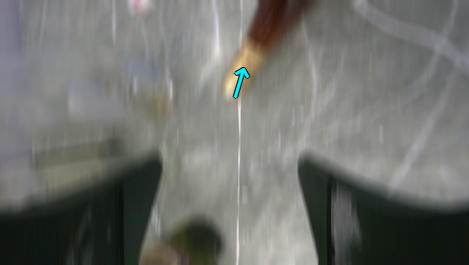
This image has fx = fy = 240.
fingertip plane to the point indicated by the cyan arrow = 13 cm
